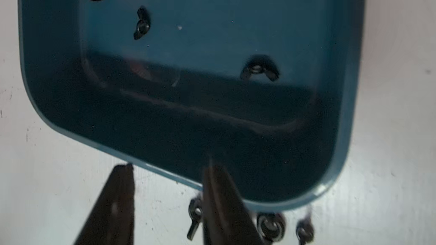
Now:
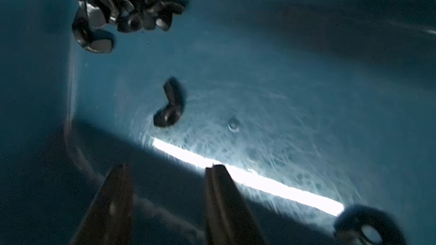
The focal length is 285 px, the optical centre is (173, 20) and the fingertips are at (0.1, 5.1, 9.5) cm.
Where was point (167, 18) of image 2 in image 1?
out of view
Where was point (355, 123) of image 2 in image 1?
[241, 5]
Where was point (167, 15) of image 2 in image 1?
out of view
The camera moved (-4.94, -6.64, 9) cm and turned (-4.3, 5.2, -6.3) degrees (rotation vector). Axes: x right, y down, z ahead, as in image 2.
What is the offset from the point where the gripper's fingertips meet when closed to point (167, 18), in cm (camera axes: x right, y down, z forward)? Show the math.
In image 1: out of view, so can't triangulate
Depth by eye ≈ 15.3 cm
Right of the camera = (x - centre x) * depth / focal length = (167 - 173) * 15.3 / 285 = -0.3 cm
Down from the camera = (y - centre y) * depth / focal length = (18 - 20) * 15.3 / 285 = -0.1 cm
Offset = (right, down, depth) - fingertips = (-0.3, -0.1, 15.3) - (0.1, 5.1, 9.5) = (-0.4, -5.2, 5.8) cm
If I closed now, would that point be between the fingertips? no
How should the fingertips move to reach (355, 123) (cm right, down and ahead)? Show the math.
In image 1: (241, 5)
Lens distortion: small
Corrected for the turn = (241, 5) rotated by (4.3, -5.2, 6.3) degrees = (217, -10)
Disparity in x = 217 - 355 = -138 px
Pixels from centre = 217 - 173 = 44 px
Depth = (focal length * move right - pixels from centre * move ahead) / disparity = (285 * (-4.94) - 44 * 9) / (-138) = (-1407.9 - 396) / (-138) = -1803.9 / (-138) = 13.1 cm
Right of the camera ≈ 8.4 cm
Down from the camera ≈ 4.4 cm
Offset = (right, down, depth) - fingertips = (8.4, 4.4, 13.1) - (0.1, 5.1, 9.5) = (8.3, -0.7, 3.6) cm
If I closed now, would that point be between the fingertips? no
